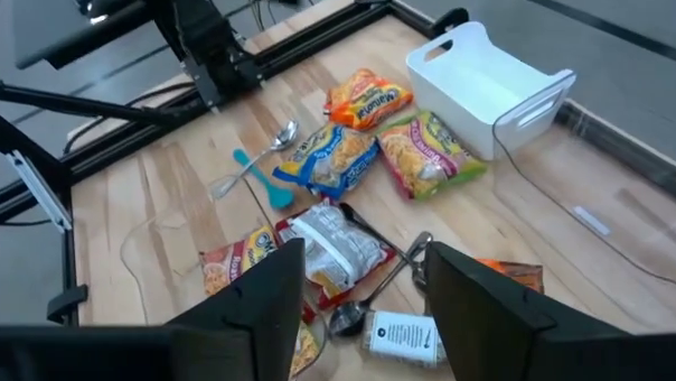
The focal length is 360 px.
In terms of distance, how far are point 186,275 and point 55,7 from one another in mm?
1033

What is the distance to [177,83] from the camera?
0.79 metres

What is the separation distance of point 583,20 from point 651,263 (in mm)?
2109

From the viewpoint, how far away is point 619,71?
170.4cm

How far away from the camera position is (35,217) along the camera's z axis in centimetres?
67.6

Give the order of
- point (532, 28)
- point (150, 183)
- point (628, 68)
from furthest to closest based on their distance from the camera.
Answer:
point (532, 28) > point (628, 68) > point (150, 183)

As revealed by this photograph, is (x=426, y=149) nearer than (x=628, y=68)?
Yes

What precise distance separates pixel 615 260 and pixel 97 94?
286.0 cm

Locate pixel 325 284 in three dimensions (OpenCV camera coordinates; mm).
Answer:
(-15, 107, 417)

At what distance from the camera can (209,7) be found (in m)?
0.61

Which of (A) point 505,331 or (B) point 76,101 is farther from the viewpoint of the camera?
(B) point 76,101

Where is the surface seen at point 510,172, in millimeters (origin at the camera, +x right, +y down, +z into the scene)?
(232, -25, 489)

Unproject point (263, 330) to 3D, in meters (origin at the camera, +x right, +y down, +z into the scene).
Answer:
(-0.013, 0.025, 0.064)

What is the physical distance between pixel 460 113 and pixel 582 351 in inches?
18.51

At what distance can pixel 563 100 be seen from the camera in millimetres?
476

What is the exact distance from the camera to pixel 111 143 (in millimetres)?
698

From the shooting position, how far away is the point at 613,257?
0.40 meters

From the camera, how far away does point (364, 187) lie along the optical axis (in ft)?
1.74

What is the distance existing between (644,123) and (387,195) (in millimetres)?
340

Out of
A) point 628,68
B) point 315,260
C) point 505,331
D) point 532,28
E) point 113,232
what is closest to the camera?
point 505,331

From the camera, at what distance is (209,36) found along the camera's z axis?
24.56 inches

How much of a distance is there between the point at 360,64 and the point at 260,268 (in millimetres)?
670

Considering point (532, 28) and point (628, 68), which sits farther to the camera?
point (532, 28)
